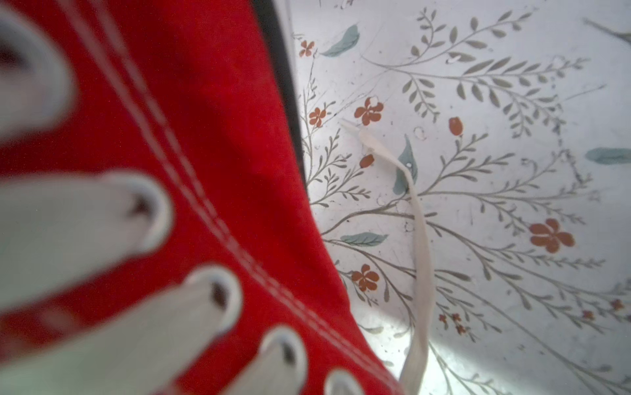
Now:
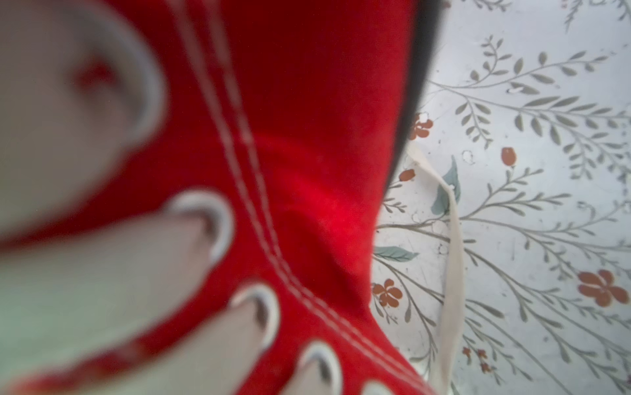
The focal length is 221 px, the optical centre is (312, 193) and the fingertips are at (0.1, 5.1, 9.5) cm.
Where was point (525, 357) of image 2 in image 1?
[492, 312]
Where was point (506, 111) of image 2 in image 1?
[448, 82]
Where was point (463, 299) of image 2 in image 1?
[432, 270]
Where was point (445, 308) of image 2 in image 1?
[418, 282]
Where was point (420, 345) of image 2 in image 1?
[401, 320]
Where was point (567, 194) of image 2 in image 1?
[511, 154]
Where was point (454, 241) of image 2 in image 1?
[417, 217]
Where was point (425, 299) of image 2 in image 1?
[400, 277]
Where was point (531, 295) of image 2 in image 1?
[491, 255]
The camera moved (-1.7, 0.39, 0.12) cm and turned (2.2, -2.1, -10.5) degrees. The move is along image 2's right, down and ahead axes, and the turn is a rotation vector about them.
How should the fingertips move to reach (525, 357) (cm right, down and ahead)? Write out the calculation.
In image 1: (492, 312)
Lens distortion: small
Without the rotation = (492, 312) rotated by (-2.2, 2.1, 10.5) degrees = (483, 361)
Disparity in x = 483 - 525 = -42 px
Pixels from centre = 483 - 312 = 171 px
Depth = (focal length · move right - pixels from centre · move ahead) / disparity = (221 · (-1.7) - 171 · 0.12) / (-42) = (-375.7 - 20.52) / (-42) = -396.22 / (-42) = 9.4 cm
Right of the camera ≈ 9.1 cm
Down from the camera ≈ 6.5 cm
From the fingertips = (right, down, depth) - fingertips = (9.1, 6.5, 9.4) - (0.1, 5.1, 9.5) = (9.0, 1.4, -0.1) cm
Would closing now pinch that exact spot? no
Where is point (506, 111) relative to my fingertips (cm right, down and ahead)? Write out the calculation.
In image 1: (448, 82)
Lens distortion: small, but non-square pixels can throw off triangulation
Depth by eye ≈ 11.8 cm
Right of the camera ≈ 10.4 cm
Down from the camera ≈ -4.1 cm
From the fingertips = (right, down, depth) - fingertips = (10.4, -4.1, 11.8) - (0.1, 5.1, 9.5) = (10.3, -9.2, 2.3) cm
Would closing now pinch that exact spot? no
